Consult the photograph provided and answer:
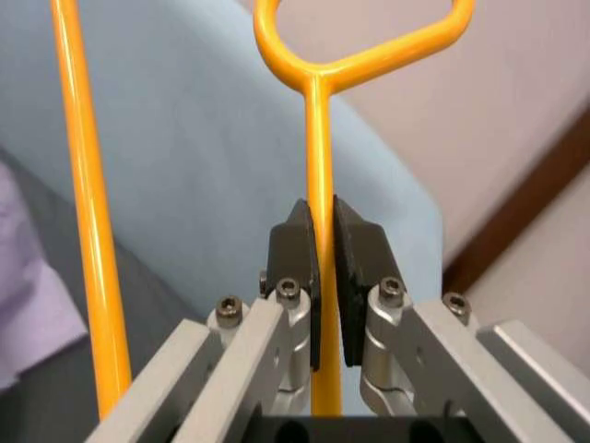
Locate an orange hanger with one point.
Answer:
(319, 138)

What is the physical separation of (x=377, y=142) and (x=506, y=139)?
211 mm

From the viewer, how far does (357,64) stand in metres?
0.131

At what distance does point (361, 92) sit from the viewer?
529 millimetres

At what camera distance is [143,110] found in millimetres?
498

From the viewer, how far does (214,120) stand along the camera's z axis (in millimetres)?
476

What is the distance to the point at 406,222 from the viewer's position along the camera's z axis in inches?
18.62

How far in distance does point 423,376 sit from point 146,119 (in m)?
0.536

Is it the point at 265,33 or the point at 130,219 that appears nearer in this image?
the point at 265,33

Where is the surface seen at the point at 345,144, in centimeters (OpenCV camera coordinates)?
(8.4, -9.5, 47.9)

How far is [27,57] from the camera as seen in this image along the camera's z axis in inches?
18.32

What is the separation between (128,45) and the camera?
474 millimetres

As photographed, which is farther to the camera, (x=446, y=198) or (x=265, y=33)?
(x=446, y=198)

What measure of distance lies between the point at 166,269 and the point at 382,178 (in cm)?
41.8

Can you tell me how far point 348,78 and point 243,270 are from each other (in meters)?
0.421

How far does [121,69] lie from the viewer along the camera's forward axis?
48.6 centimetres

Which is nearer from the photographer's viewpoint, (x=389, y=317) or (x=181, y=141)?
(x=389, y=317)

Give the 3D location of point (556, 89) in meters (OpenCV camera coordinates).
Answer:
(0.405, -0.154, 0.455)
